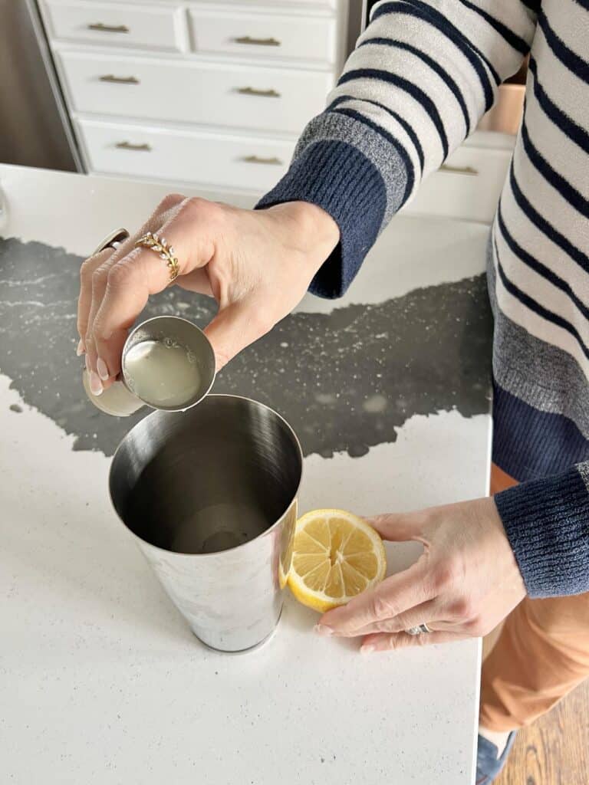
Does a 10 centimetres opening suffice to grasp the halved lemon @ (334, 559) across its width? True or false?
true
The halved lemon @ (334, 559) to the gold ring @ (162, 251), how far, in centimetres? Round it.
around 17 centimetres
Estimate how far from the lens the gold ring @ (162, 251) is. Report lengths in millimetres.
around 446 millimetres
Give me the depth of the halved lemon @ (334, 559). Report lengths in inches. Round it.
around 19 inches
